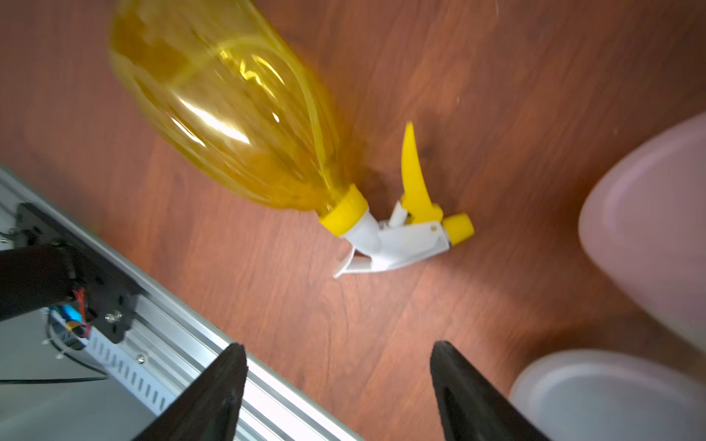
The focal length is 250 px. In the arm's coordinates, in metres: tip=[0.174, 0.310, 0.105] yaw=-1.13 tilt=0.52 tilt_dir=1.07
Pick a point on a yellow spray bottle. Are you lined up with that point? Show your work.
Yellow spray bottle: at (219, 83)
Spot straight below the gripper: (382, 284)
Gap right in the image: about -0.063 m
Gap up in the image: about 0.107 m
Image right, in the arm's axes = (cos(yaw), sin(yaw)) = (cos(-1.13), sin(-1.13)) = (0.427, -0.904)
Image up, in the arm's axes = (-sin(yaw), cos(yaw)) = (0.904, 0.427)
Move = gap right * image right + gap up * image up = -0.063 * (0.427, -0.904) + 0.107 * (0.904, 0.427) = (0.070, 0.103) m
New position = tip + move = (0.174, 0.310) + (0.070, 0.103) = (0.244, 0.413) m
Length of the move = sqrt(0.070^2 + 0.103^2) = 0.125 m
Lined up (within 0.02 m)? 0.125 >= 0.02, so no
